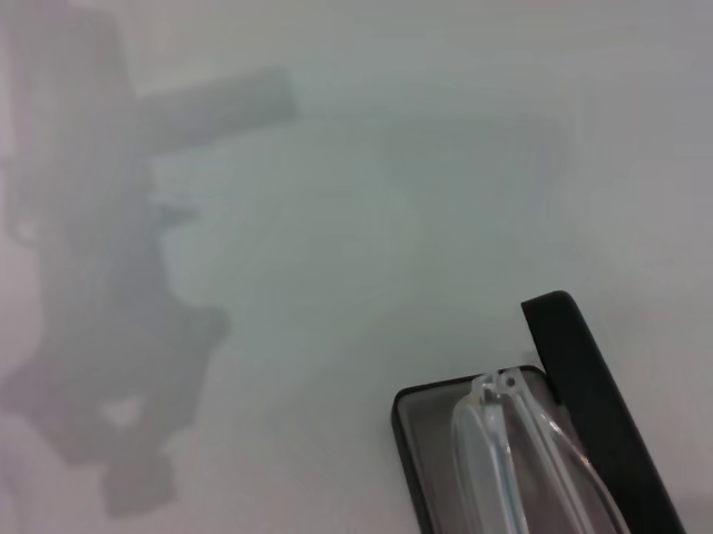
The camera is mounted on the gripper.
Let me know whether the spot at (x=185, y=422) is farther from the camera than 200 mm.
Yes.
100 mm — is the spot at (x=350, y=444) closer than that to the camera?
No.
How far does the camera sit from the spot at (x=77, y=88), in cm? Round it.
Approx. 38 cm.
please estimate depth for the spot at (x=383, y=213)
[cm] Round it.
Approx. 35 cm.
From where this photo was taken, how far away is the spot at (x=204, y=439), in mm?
Approx. 277 mm.
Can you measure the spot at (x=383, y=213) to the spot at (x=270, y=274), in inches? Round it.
Approx. 3 in.
